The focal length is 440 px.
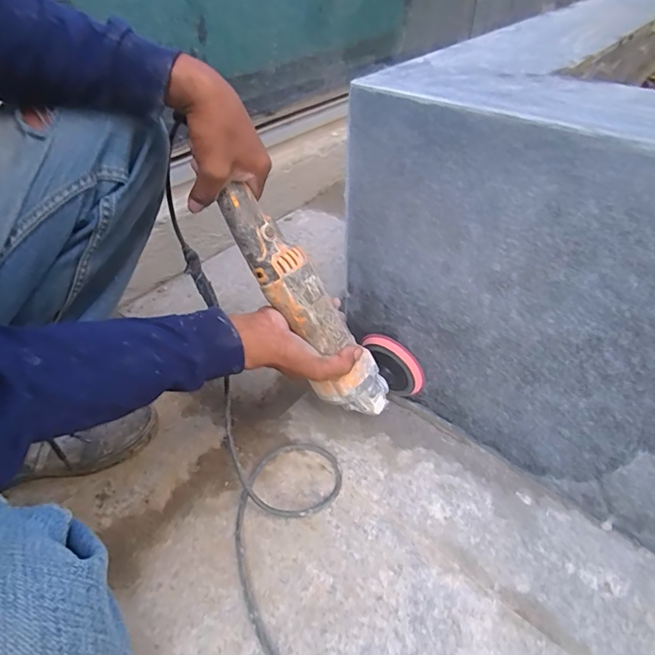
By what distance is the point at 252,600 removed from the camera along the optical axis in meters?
0.45

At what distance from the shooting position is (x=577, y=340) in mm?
407

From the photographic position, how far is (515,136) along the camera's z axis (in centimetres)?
35.2

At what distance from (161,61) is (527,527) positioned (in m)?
0.59

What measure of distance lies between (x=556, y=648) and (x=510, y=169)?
44.3 centimetres

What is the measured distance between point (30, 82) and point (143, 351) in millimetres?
233

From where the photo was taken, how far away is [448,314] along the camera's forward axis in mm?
494

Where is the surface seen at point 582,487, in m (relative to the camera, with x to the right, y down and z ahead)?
(0.287, 0.180, 0.496)

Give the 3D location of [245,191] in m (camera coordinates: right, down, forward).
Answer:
(-0.084, -0.139, 0.451)

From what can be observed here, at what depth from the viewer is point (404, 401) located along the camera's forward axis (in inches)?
24.69

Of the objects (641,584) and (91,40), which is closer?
(91,40)

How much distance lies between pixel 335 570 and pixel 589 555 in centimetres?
27.8

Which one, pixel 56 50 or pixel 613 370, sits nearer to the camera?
pixel 56 50

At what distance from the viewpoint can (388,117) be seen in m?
0.41

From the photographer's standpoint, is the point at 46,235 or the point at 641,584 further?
the point at 641,584

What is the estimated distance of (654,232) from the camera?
0.32 metres

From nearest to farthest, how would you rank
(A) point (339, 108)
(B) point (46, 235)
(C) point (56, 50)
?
1. (C) point (56, 50)
2. (B) point (46, 235)
3. (A) point (339, 108)

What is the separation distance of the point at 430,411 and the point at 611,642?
0.29m

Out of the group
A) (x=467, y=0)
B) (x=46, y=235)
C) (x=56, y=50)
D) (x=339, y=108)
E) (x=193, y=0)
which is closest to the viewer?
(x=56, y=50)

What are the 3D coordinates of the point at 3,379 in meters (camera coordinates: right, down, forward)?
(-0.220, 0.036, 0.300)

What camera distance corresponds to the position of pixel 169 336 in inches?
15.86

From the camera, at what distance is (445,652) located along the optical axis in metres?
0.42
